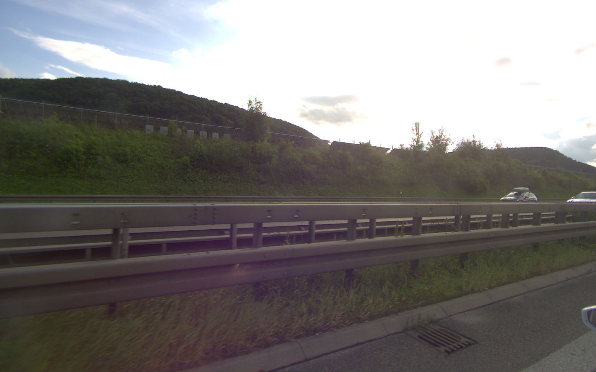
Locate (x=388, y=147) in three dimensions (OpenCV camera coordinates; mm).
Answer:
(13093, -5794, 45302)

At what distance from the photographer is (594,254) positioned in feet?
22.5

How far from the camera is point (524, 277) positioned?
4.94m

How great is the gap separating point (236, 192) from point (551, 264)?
22652 mm

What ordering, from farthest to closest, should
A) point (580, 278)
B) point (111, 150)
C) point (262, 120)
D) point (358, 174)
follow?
point (358, 174)
point (262, 120)
point (111, 150)
point (580, 278)

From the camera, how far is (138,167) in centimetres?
2381

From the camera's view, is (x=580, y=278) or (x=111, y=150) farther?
(x=111, y=150)

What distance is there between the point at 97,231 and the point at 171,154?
25297 mm

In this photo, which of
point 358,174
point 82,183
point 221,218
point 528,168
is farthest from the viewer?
point 528,168

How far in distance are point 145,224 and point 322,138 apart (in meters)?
39.2

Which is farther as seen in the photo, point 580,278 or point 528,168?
point 528,168

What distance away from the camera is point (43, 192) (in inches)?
657

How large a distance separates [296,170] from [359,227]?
25483 millimetres

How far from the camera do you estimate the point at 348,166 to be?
36198mm

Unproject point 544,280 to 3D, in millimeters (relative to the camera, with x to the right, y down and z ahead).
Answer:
(3986, 1451, 4982)

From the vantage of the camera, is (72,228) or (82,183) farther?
(82,183)

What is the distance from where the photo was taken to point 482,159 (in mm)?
52471

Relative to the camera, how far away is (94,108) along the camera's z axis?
27614mm

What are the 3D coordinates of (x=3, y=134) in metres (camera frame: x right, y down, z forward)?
(-19.63, -3.42, 20.22)

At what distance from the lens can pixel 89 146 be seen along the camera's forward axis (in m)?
22.6

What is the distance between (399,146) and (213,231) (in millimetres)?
45135

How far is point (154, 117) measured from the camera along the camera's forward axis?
3035cm

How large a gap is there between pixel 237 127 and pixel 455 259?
3191 centimetres
